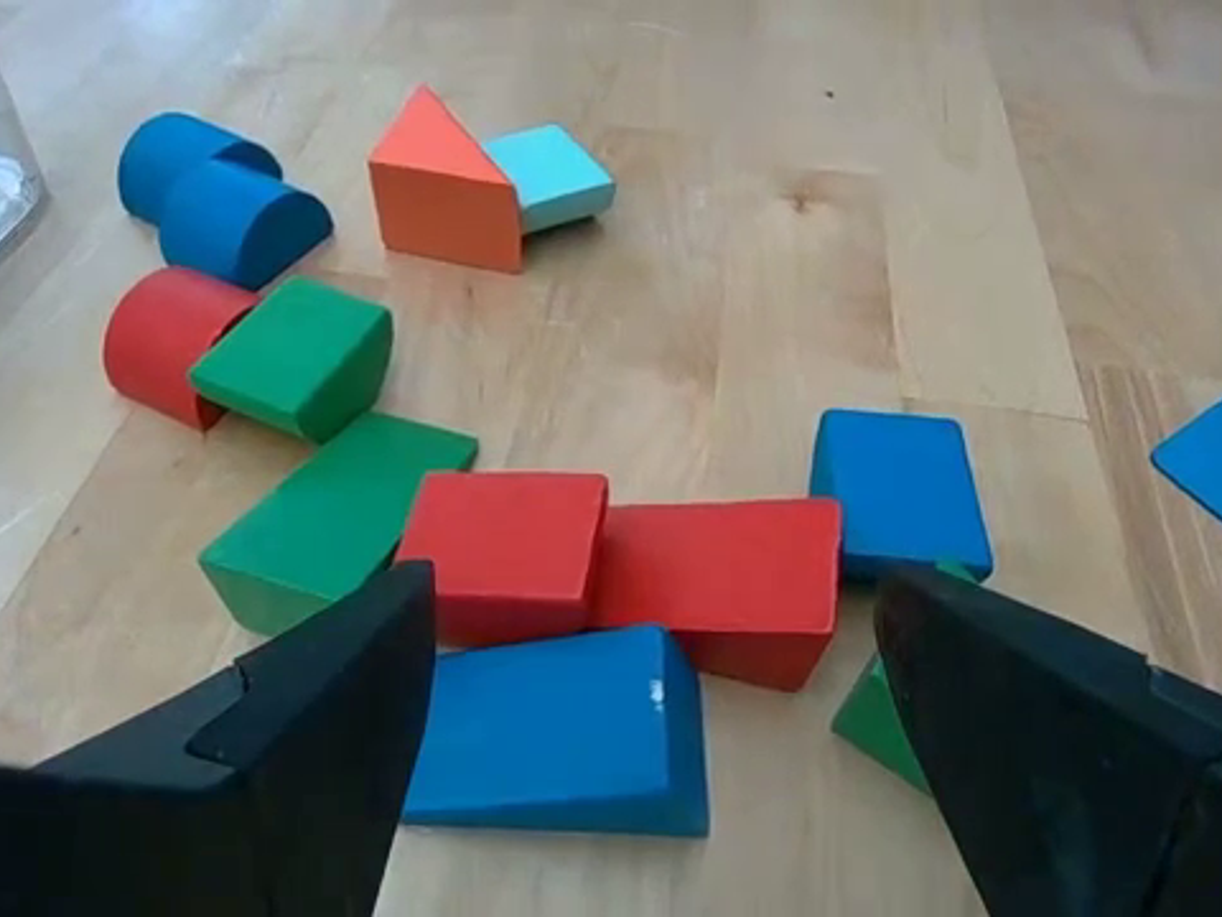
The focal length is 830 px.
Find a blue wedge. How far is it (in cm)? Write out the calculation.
Position in the image: (548, 729)
Endpoints: (555, 831), (564, 638)
Size in the image = sqrt((564 - 555)^2 + (831 - 638)^2) = 193 px
True size: about 3.2 cm
Distance = focal length * true size / size in the image = 830 * 3.2 / 193 = 13.8 cm
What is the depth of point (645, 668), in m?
0.138
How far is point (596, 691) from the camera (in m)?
0.138
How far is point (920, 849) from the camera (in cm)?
14.3
